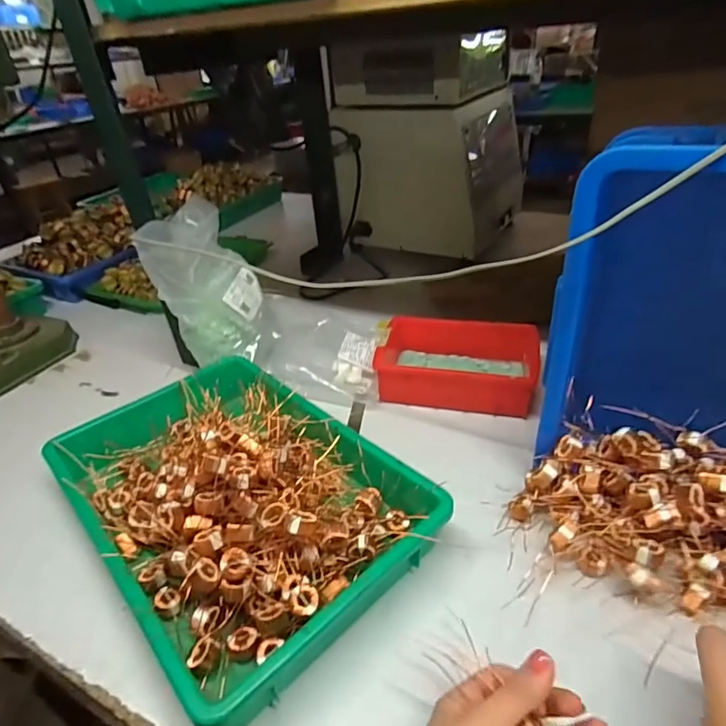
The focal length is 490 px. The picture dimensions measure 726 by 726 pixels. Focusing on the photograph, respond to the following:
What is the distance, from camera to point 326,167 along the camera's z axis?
0.967 metres

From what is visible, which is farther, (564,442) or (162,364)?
(162,364)

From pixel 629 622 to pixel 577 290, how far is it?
0.262m

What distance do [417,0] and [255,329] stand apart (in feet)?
1.342

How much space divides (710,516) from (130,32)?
28.14 inches

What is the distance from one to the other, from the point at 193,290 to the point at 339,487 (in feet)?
1.110

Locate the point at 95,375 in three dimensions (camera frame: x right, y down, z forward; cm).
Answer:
(-40.5, 1.9, 73.7)

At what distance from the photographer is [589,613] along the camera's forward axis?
389mm

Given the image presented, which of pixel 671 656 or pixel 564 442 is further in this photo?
pixel 564 442

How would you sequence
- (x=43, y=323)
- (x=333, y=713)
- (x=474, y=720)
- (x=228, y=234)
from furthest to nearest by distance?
(x=228, y=234)
(x=43, y=323)
(x=333, y=713)
(x=474, y=720)

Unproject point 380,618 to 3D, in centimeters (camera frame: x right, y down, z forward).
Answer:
(1.4, 21.1, 40.2)

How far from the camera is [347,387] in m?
0.650

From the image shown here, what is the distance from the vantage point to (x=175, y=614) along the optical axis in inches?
15.74

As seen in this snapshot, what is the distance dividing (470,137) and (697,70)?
0.325 meters

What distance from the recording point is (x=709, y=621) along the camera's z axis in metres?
0.369

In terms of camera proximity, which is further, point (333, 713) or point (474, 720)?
point (333, 713)

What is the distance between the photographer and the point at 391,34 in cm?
80.0

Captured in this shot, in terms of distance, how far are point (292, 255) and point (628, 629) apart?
0.896 meters

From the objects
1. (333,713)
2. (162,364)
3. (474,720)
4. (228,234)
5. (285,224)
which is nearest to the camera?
(474,720)

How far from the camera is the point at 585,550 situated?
0.420 meters

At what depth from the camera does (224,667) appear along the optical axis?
370 mm

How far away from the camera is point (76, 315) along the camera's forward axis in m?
0.947

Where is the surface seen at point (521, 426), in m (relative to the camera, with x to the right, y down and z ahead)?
(0.188, 0.075, 0.576)
